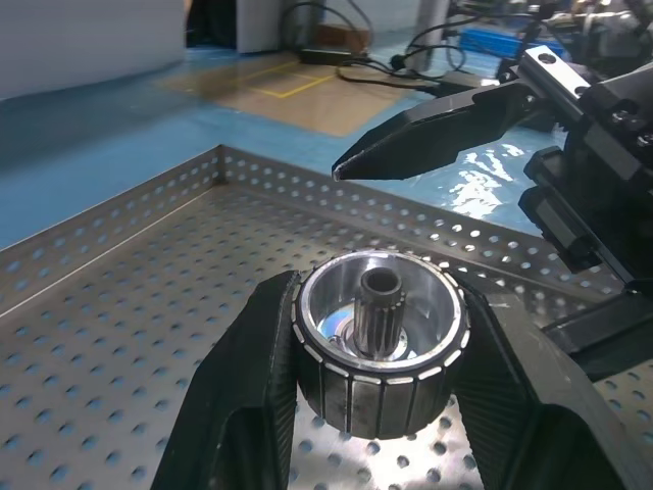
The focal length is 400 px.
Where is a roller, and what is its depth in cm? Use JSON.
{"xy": [380, 345], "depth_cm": 8.3}
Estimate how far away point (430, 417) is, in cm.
8.1
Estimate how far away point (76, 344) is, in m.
0.224
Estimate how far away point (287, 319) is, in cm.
8.2
